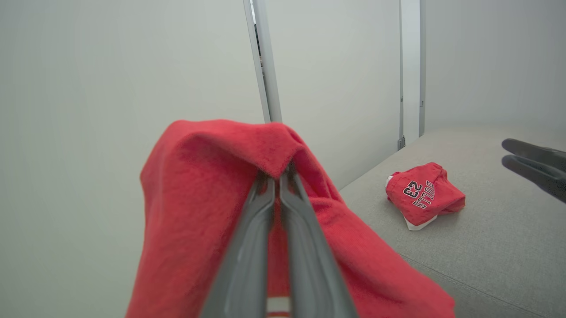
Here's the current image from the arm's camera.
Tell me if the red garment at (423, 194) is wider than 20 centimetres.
No.

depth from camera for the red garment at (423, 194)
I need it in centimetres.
~44.3 centimetres.

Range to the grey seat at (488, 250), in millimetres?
~368 millimetres.

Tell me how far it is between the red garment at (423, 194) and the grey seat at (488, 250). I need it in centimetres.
~13.7 centimetres.

